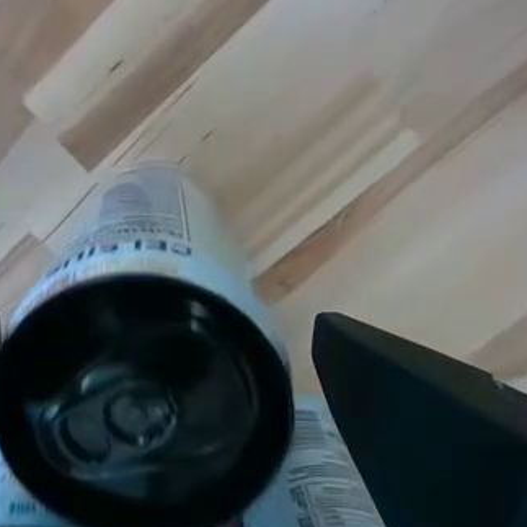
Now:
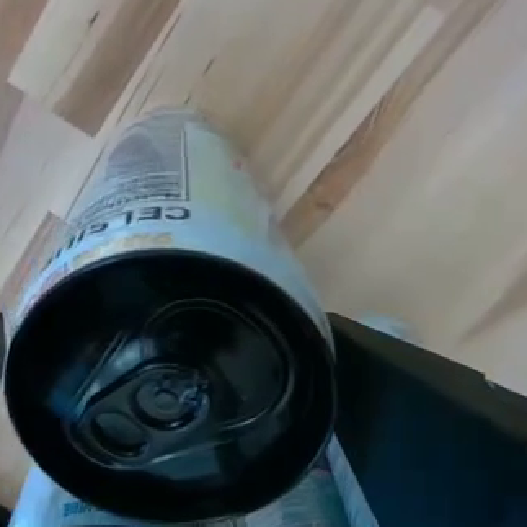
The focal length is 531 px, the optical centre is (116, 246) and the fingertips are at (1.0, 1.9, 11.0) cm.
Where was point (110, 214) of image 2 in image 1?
[119, 238]
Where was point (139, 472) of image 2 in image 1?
[98, 480]
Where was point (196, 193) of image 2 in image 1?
[195, 236]
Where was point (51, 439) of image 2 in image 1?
[20, 438]
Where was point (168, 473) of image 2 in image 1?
[125, 486]
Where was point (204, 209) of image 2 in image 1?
[203, 251]
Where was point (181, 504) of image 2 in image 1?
[133, 518]
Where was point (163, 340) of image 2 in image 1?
[145, 358]
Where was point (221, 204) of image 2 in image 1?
[215, 250]
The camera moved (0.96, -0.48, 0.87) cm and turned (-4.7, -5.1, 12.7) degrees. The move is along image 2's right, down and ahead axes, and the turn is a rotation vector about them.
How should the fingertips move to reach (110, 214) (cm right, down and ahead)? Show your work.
Match in image 1: (119, 238)
Lens distortion: small
Without the rotation = (119, 238) rotated by (4.7, 5.1, -12.7) degrees = (159, 189)
Disparity in x = 159 - 110 = 49 px
Pixels from centre = 159 - 116 = 43 px
Depth = (focal length · move right - pixels from centre · move ahead) / disparity = (531 · 0.96 - 43 · 0.87) / 49 = (509.76 - 37.41) / 49 = 472.35 / 49 = 9.6 cm
Right of the camera = (x - centre x) · depth / focal length = (110 - 116) · 9.6 / 531 = -0.1 cm
Down from the camera = (y - centre y) · depth / focal length = (214 - 246) · 9.6 / 531 = -0.6 cm
Offset = (right, down, depth) - fingertips = (-0.1, -0.6, 9.6) - (1.0, 1.9, 11.0) = (-1.1, -2.5, -1.4) cm
Between the fingers? no
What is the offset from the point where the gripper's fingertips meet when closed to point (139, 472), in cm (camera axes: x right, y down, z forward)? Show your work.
Match in image 1: (98, 480)
Lens distortion: small
Without the rotation = (98, 480) rotated by (4.7, 5.1, -12.7) degrees = (191, 424)
Disparity in x = 191 - 139 = 52 px
Pixels from centre = 191 - 116 = 75 px
Depth = (focal length · move right - pixels from centre · move ahead) / disparity = (531 · 0.96 - 75 · 0.87) / 52 = (509.76 - 65.25) / 52 = 444.51 / 52 = 8.5 cm
Right of the camera = (x - centre x) · depth / focal length = (139 - 116) · 8.5 / 531 = 0.4 cm
Down from the camera = (y - centre y) · depth / focal length = (472 - 246) · 8.5 / 531 = 3.6 cm
Offset = (right, down, depth) - fingertips = (0.4, 3.6, 8.5) - (1.0, 1.9, 11.0) = (-0.6, 1.7, -2.5) cm
Between the fingers? maybe
